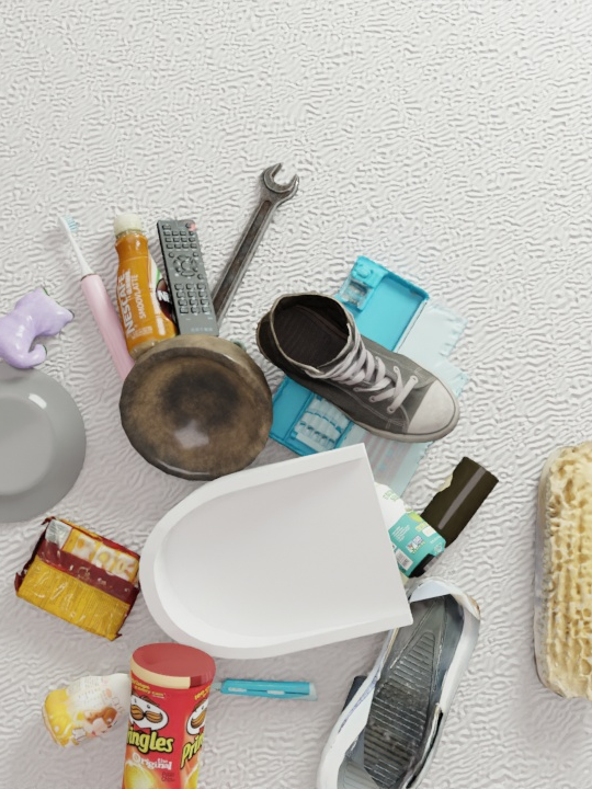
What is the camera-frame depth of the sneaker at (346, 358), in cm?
103.5
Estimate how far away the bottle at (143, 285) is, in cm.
112.2
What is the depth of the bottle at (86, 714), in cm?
106.9
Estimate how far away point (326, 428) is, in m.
1.089
